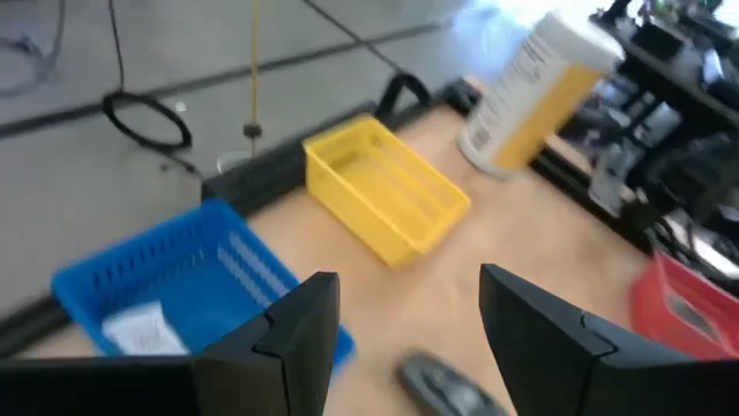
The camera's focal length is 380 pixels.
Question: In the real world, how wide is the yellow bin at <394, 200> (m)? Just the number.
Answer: 0.16

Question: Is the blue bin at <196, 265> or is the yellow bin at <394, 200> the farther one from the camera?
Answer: yellow bin

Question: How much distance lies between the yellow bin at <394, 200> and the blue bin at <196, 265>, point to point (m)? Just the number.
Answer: 0.22

